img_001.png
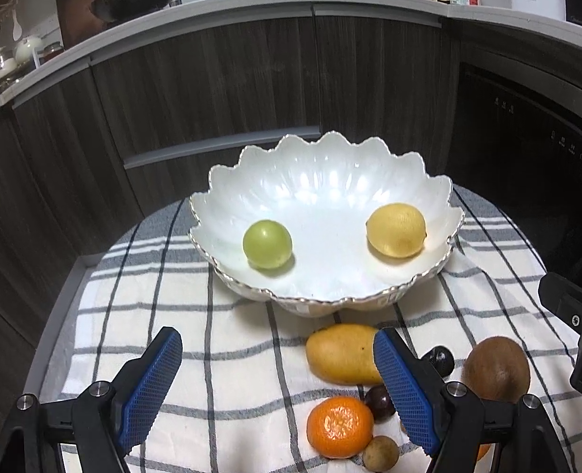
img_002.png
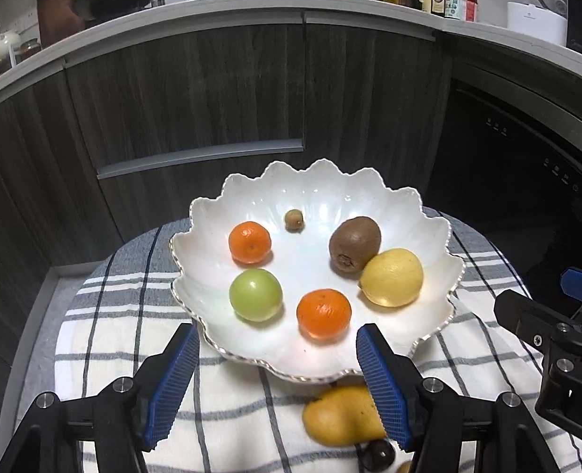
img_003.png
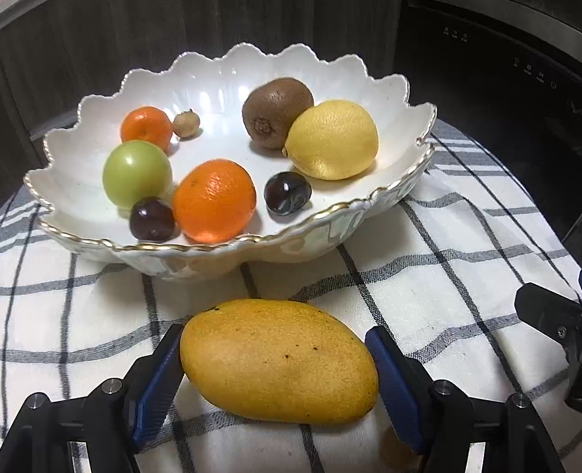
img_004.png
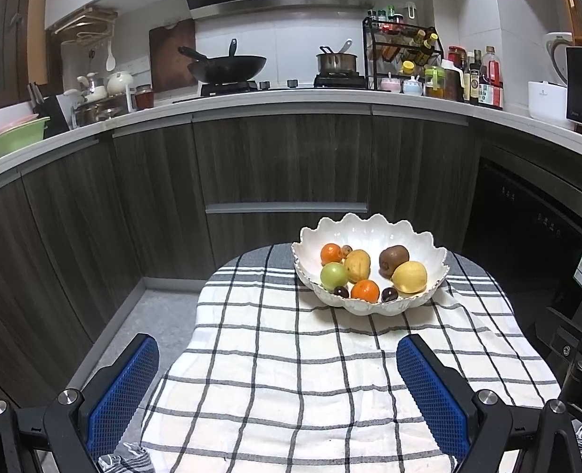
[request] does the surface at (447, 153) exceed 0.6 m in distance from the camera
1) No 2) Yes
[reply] 2
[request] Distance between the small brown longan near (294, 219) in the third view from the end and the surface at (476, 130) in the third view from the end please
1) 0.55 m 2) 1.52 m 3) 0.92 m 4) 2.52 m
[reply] 1
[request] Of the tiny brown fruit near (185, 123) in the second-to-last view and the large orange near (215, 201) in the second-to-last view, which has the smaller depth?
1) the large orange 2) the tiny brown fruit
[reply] 1
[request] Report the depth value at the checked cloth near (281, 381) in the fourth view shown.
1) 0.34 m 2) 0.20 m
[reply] 1
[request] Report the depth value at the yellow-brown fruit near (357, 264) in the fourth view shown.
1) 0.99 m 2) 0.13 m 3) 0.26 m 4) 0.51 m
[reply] 4
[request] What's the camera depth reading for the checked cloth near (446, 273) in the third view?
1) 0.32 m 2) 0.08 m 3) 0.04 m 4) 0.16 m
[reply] 4
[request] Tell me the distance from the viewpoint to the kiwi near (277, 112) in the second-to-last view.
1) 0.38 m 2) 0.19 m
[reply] 2
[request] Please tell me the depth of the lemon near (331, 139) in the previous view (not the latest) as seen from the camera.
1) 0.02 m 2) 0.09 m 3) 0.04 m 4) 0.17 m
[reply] 4
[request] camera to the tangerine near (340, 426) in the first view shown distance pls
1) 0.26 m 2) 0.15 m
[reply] 2
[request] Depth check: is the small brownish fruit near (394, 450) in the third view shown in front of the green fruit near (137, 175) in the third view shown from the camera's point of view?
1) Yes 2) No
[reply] 1
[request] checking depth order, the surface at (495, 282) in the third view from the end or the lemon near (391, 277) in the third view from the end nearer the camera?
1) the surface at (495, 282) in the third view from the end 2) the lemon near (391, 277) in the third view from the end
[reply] 2
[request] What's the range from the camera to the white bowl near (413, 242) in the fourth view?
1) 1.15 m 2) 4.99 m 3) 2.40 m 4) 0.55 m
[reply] 4
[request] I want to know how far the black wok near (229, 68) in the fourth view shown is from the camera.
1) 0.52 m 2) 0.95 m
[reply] 2
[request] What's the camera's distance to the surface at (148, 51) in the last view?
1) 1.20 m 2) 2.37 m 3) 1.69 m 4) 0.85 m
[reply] 1
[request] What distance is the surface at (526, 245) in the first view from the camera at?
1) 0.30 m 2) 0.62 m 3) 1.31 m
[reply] 1
